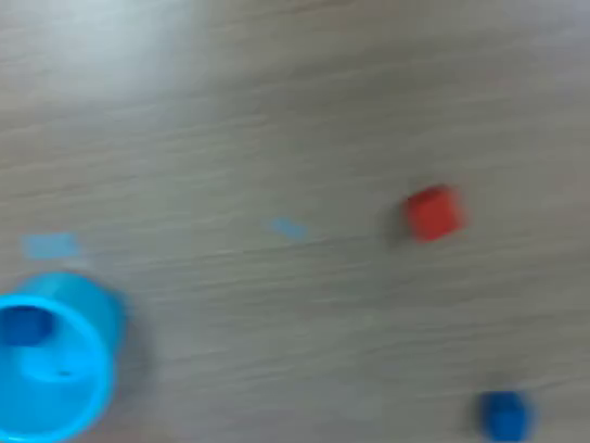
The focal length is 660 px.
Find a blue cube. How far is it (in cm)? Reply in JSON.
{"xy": [507, 413], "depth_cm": 45.3}
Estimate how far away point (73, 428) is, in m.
0.409
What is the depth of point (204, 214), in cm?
43.9
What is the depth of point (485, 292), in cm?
45.4
